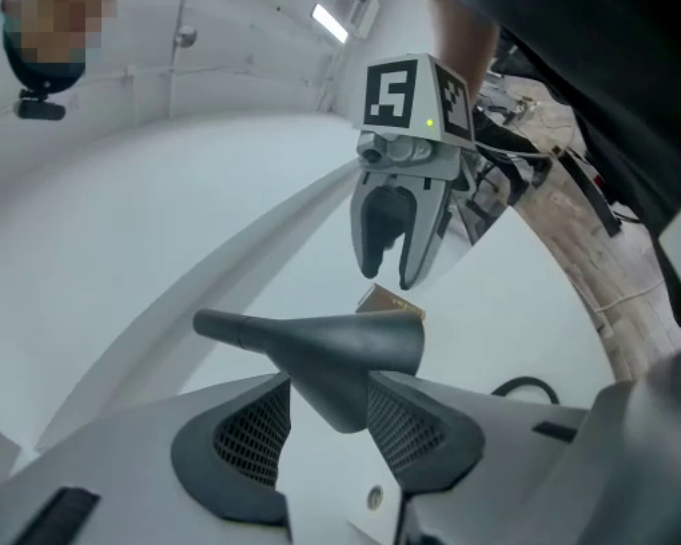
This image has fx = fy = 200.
Which sits in front relative to the camera, the point at x=287, y=91 or the point at x=218, y=143?
the point at x=218, y=143
What depth would a depth sensor at the camera report for the point at x=319, y=302? Roughly is fine. Say it as you would aloud.
seven hundred sixty-eight millimetres
Would you say the point at x=287, y=222 sits under 2000 millimetres away from the camera?
yes
